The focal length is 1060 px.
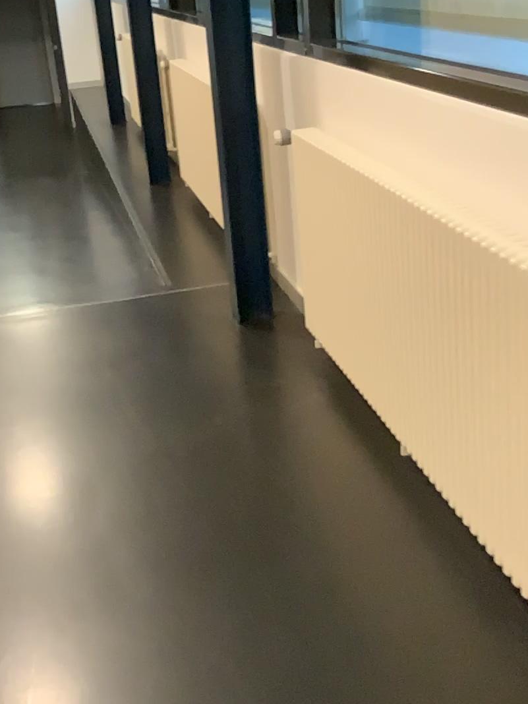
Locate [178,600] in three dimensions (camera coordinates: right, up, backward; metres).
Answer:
(-0.21, -0.60, -2.54)

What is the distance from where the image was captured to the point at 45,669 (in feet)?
7.60

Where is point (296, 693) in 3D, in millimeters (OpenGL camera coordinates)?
(68, -708, -2176)

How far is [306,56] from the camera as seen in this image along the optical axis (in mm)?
3828

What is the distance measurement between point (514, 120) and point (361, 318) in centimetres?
112

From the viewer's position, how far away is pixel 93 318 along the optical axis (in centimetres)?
463

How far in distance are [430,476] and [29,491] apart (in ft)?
3.89

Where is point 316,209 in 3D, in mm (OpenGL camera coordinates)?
(181, 491, -3658)

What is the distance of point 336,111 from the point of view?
11.5 feet

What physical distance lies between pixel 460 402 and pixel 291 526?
2.01ft

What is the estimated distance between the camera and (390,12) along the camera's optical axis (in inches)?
159

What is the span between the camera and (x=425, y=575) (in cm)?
255

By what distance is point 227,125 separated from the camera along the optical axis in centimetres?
437

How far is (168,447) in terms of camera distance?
336 cm

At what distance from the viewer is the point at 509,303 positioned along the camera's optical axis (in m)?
2.15
